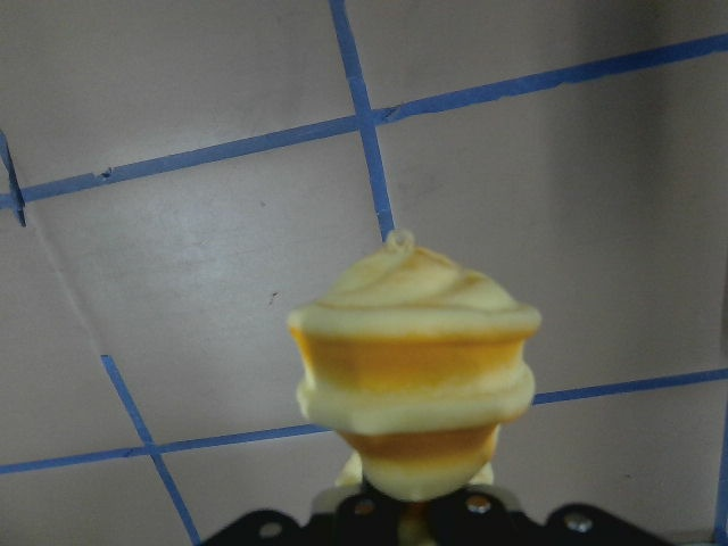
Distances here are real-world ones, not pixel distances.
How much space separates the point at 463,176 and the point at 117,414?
35.1cm

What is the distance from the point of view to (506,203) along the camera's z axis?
13.96 inches

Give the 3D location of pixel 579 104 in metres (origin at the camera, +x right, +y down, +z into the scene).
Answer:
(0.131, -0.104, 0.325)

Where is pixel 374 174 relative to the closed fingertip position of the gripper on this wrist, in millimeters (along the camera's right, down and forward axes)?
(-6, -123, 191)

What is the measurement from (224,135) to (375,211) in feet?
0.364

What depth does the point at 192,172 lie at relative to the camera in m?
0.358

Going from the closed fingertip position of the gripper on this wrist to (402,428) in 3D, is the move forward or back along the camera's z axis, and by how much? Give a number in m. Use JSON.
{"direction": "back", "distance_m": 0.048}

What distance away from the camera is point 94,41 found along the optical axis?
325 mm

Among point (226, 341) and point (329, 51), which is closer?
point (329, 51)

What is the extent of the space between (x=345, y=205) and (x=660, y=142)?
0.672 feet

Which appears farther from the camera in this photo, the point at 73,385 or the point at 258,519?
the point at 73,385

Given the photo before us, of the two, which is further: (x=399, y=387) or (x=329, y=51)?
(x=329, y=51)

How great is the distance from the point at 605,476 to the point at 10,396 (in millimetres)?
517

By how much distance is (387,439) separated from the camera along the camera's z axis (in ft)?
0.374

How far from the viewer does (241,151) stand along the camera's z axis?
35.0 centimetres

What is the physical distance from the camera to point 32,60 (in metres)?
0.332

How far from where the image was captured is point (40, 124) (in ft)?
1.145

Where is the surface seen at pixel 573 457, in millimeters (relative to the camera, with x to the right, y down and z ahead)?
(175, 156, 446)

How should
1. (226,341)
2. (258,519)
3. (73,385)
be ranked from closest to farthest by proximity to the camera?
(258,519) → (226,341) → (73,385)

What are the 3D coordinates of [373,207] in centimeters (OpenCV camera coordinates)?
(0.5, -4.5, 36.1)

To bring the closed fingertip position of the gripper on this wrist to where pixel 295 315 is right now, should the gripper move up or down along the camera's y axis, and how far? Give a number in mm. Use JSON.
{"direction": "up", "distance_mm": 47}

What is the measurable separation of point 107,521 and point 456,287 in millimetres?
532

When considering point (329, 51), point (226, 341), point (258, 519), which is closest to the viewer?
point (258, 519)

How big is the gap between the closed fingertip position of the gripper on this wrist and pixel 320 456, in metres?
0.324

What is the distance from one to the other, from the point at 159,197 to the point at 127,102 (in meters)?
0.064

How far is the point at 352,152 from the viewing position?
1.135 feet

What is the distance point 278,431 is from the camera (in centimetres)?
45.3
